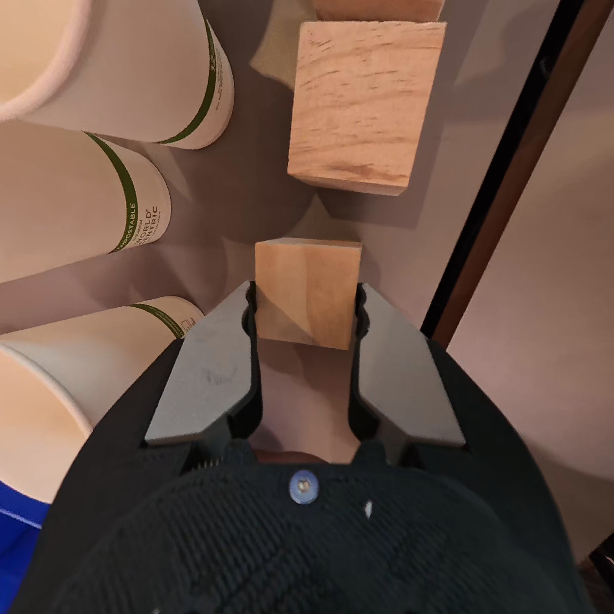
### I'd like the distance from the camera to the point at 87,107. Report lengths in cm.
7.9 centimetres

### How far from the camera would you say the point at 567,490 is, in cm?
18.4 centimetres

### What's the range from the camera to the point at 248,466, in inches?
2.1 inches

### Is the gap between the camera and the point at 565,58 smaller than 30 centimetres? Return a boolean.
True

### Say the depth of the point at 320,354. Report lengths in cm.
19.3 centimetres

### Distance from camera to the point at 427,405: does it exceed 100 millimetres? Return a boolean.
False

